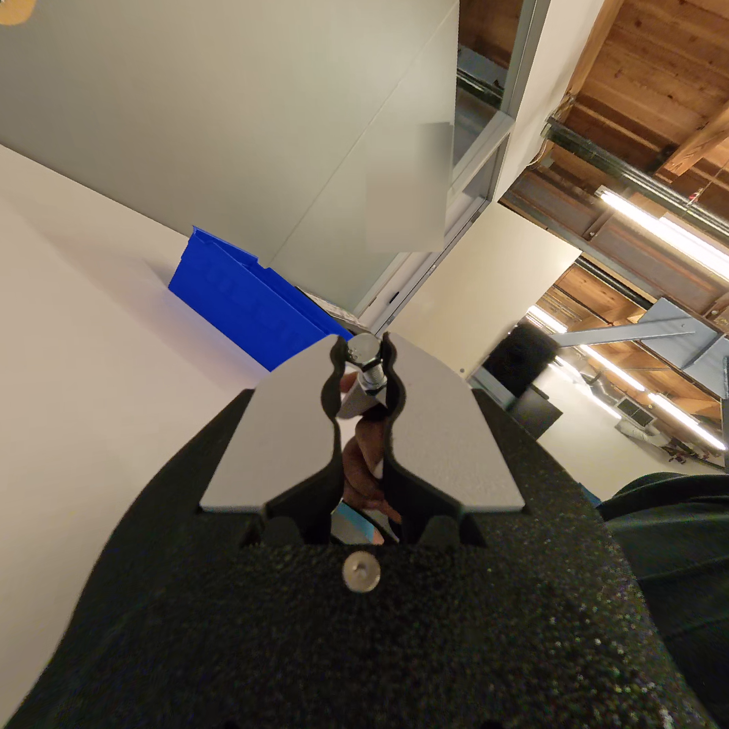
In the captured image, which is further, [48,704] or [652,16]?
[652,16]

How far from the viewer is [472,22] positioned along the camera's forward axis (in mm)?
2755

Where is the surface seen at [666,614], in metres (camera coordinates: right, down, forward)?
(0.192, 0.158, 0.194)

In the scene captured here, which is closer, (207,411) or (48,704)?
(48,704)

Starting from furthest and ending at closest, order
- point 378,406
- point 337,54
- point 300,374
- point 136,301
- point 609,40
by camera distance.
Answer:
point 609,40 > point 337,54 > point 136,301 > point 378,406 > point 300,374

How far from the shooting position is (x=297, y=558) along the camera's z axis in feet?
0.17

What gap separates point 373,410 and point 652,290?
3929 millimetres

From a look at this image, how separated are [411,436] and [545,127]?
11.560 feet

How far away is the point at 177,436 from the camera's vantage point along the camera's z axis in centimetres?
24.1

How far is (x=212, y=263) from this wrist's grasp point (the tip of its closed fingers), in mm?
385

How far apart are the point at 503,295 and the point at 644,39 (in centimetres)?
186.7

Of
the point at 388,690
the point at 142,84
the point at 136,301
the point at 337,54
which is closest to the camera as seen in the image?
the point at 388,690

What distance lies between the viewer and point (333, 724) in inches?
1.44

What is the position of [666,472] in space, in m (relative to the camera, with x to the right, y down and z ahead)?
(0.328, 0.118, 0.332)

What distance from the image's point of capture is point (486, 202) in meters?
2.96

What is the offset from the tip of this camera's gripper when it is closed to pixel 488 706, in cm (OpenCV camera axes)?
(1.5, 5.2, -10.6)

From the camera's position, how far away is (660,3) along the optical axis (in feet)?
6.26

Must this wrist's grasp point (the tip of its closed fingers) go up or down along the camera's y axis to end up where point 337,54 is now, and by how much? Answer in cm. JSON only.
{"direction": "up", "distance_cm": 82.2}

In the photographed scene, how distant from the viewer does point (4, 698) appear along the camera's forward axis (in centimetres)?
10.0

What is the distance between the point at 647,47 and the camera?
6.969 feet

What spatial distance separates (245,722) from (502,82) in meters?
3.73

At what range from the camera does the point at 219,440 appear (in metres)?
0.08

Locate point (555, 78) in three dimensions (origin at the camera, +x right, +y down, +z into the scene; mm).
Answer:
(1256, -1879, 2009)

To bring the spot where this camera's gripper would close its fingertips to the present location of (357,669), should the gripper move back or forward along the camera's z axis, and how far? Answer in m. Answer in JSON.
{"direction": "back", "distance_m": 0.104}

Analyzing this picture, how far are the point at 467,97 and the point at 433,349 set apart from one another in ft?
7.78

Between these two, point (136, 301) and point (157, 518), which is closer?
point (157, 518)

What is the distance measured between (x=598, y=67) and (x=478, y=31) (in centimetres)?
111.4
